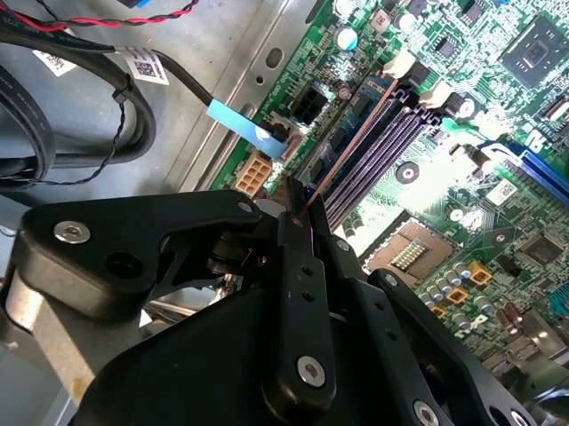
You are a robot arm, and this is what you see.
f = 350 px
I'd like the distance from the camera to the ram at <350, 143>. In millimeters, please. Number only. 157
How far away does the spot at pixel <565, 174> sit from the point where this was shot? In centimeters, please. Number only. 18.3
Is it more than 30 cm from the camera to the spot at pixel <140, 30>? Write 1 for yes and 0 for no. 0
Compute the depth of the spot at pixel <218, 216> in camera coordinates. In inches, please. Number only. 3.9
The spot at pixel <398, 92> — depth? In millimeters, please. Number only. 147
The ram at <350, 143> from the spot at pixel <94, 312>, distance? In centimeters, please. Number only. 12.3
